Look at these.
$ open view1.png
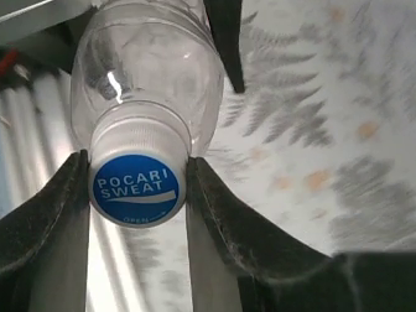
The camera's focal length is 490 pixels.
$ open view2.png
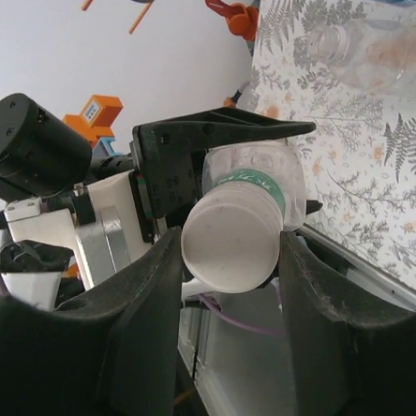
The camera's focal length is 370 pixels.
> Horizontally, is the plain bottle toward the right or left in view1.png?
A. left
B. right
A.
